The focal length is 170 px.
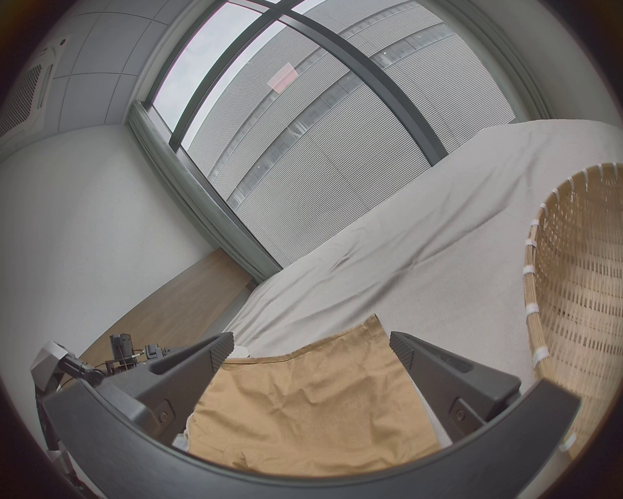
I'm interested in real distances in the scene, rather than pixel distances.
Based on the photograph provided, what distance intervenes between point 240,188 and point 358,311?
1.28m

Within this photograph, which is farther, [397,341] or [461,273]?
[461,273]

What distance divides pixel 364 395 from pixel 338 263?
45.4cm

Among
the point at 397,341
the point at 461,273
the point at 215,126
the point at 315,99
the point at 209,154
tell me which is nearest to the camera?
the point at 397,341

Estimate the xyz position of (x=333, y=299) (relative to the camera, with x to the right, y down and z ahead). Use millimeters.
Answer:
(58, 126, 417)

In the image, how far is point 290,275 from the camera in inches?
37.86

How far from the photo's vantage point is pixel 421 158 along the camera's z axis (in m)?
0.84

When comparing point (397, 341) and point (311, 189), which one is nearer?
point (397, 341)

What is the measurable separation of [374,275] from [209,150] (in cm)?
158.0

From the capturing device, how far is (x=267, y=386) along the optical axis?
28.2cm

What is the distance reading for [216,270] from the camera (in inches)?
47.02

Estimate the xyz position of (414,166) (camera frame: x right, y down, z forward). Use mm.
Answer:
(641, -513, 875)

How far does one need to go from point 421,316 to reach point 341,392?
0.15 meters

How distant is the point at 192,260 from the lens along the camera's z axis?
1.16 meters

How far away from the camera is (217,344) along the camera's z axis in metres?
0.07

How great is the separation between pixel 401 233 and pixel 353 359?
1.179ft

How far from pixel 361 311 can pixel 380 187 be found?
91.1 centimetres

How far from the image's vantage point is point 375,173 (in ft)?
3.14

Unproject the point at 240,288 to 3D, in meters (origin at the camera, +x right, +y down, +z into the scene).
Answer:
(-0.559, 0.306, 1.259)

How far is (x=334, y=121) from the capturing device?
2.927 feet

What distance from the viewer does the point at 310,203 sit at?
3.741ft

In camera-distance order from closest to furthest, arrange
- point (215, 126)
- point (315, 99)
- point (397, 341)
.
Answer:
point (397, 341)
point (315, 99)
point (215, 126)

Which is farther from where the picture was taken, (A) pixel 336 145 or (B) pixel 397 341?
(A) pixel 336 145
